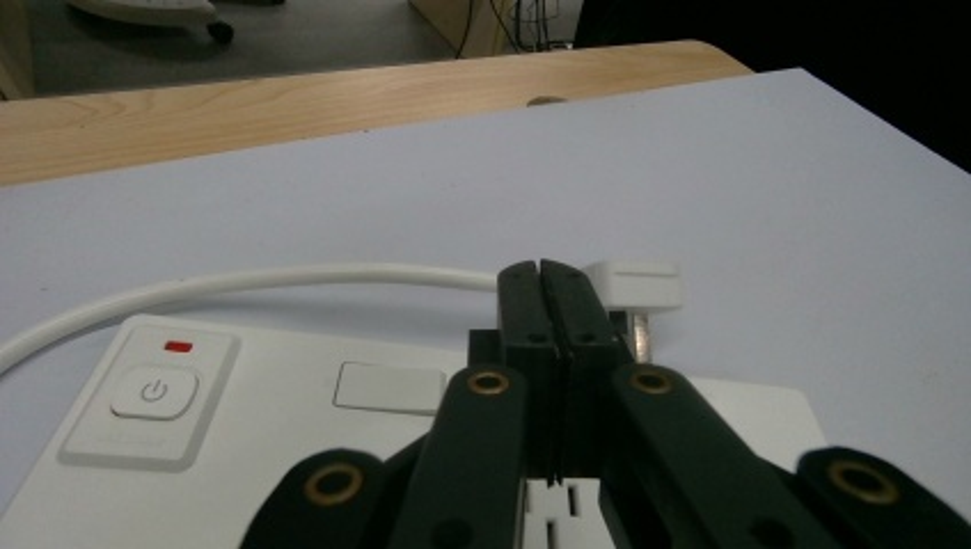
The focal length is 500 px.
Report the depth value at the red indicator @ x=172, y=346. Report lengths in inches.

It's roughly 5.2 inches from the lens.

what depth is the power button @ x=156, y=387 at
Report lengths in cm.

I'd say 12.4 centimeters.

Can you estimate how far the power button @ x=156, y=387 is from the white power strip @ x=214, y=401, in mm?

About 14 millimeters.

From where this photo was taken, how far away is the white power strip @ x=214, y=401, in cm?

Roughly 12.7 centimeters from the viewpoint.

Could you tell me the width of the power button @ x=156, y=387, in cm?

About 1.8 centimeters.

